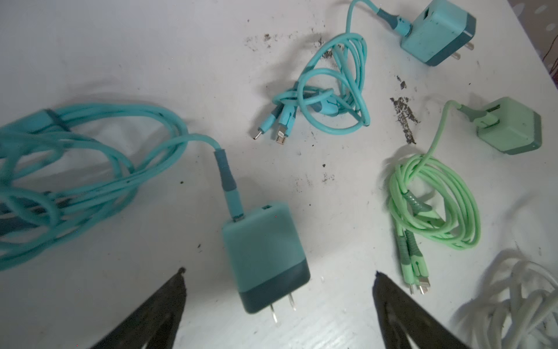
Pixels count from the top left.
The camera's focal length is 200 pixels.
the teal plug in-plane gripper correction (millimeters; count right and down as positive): (-7, -1)
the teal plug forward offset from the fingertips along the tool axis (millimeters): 12
